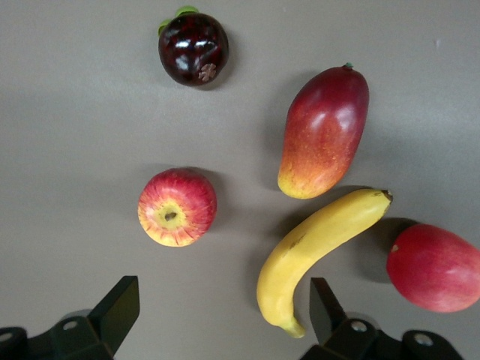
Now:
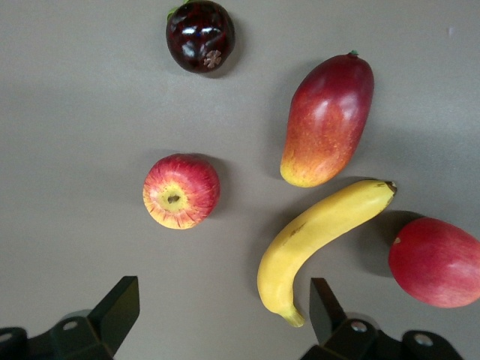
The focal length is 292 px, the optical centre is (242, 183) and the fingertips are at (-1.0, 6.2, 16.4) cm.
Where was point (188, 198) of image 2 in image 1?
[186, 215]
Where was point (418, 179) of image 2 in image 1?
[412, 186]
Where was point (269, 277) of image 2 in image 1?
[269, 290]
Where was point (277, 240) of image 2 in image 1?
[276, 253]
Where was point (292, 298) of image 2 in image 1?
[292, 310]
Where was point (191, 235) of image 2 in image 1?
[188, 251]
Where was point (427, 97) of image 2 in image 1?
[417, 107]
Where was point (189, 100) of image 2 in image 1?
[182, 113]
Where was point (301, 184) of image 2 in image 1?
[299, 196]
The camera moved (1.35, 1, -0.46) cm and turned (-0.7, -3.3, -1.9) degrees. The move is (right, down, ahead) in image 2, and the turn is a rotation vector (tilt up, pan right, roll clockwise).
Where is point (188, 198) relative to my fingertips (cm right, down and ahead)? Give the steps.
In image 1: (186, 215)
Lens distortion: small
With the camera's turn undone = (186, 215) rotated by (0.7, 3.3, 1.9) degrees = (202, 210)
Shift in x = 202 - 188 = 14 px
Pixels from centre = 202 - 242 = -40 px
Depth = (focal length * move right - pixels from centre * move ahead) / shift = (292 * 1.35 - (-40) * (-0.46)) / 14 = (394.2 - 18.4) / 14 = 375.8 / 14 = 26.8 cm
Right of the camera = (x - centre x) * depth / focal length = (188 - 242) * 26.8 / 292 = -5.0 cm
Down from the camera = (y - centre y) * depth / focal length = (198 - 183) * 26.8 / 292 = 1.4 cm
From the fingertips = (right, down, depth) - fingertips = (-5.0, 1.4, 26.8) - (-1.0, 6.2, 16.4) = (-4.0, -4.8, 10.4) cm
Between the fingers? no
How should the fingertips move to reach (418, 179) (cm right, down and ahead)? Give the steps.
In image 1: (412, 186)
Lens distortion: small
With the camera's turn undone = (412, 186) rotated by (0.7, 3.3, 1.9) degrees = (435, 189)
Shift in x = 435 - 418 = 17 px
Pixels from centre = 435 - 242 = 193 px
Depth = (focal length * move right - pixels from centre * move ahead) / shift = (292 * 1.35 - 193 * (-0.46)) / 17 = (394.2 - (-88.78)) / 17 = 482.98 / 17 = 28.4 cm
Right of the camera ~ 17.4 cm
Down from the camera ~ -0.4 cm
From the fingertips = (right, down, depth) - fingertips = (17.4, -0.4, 28.4) - (-1.0, 6.2, 16.4) = (18.4, -6.6, 12.0) cm
Between the fingers? no
